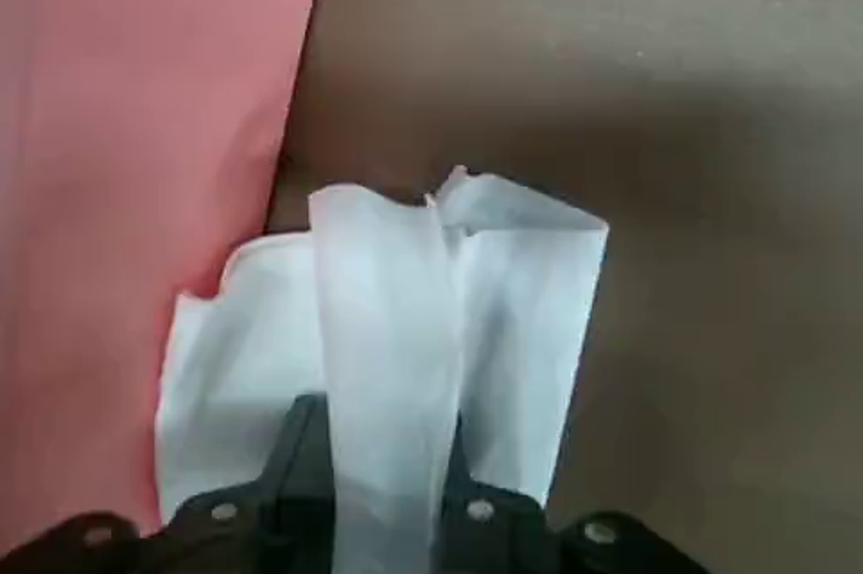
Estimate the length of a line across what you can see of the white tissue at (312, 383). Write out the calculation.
Real size ≈ 8.8 cm
Endpoints: (167, 350), (559, 440)
Apparent size = √((559 - 167)² + (440 - 350)²) = 402 px
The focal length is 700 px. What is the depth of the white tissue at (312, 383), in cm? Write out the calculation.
Distance from the camera = focal length · real size / apparent size = 700 · 8.8 / 402 = 15.3 cm
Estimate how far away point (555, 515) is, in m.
0.169
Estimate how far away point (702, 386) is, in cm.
15.4
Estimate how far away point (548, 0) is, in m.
0.151
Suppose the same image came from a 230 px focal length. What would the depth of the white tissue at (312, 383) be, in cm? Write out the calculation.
Distance from the camera = focal length · real size / apparent size = 230 · 8.8 / 402 = 5.0 cm
